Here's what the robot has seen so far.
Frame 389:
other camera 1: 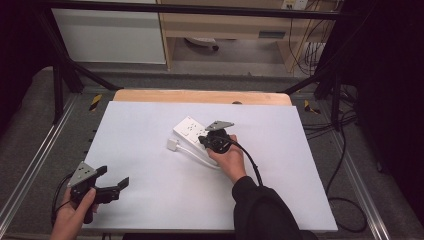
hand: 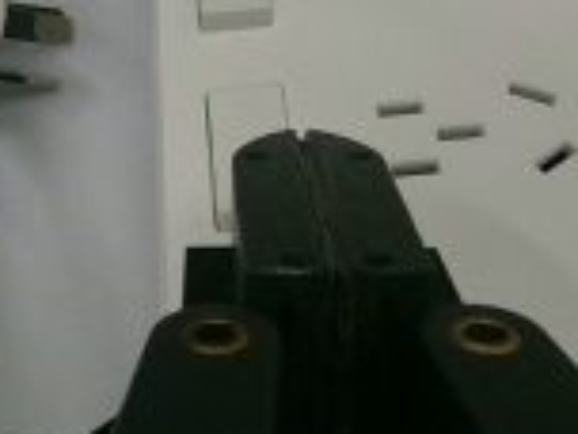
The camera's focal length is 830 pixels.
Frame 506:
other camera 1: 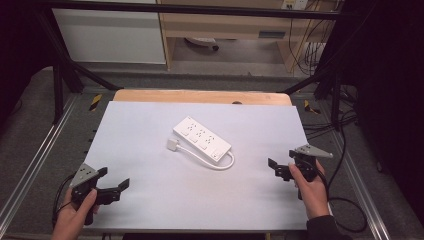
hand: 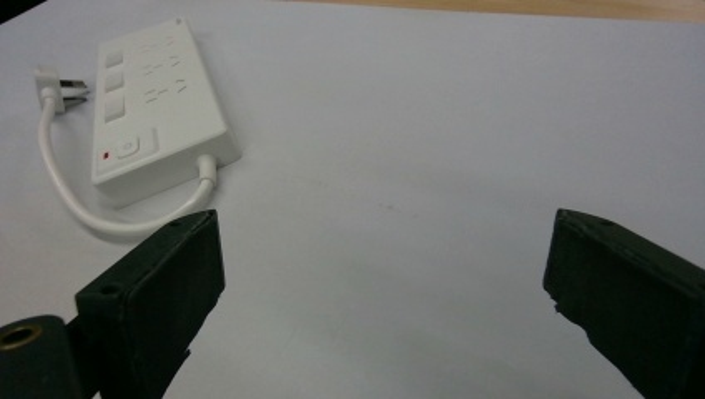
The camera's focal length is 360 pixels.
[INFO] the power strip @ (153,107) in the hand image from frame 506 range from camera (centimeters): 25.6
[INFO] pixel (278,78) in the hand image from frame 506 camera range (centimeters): 30.3
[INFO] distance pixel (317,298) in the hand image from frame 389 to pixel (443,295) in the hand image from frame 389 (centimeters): 1.3
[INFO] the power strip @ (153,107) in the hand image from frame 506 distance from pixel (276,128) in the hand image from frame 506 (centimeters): 8.9
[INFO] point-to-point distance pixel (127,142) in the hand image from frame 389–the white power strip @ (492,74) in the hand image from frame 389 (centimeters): 7.4
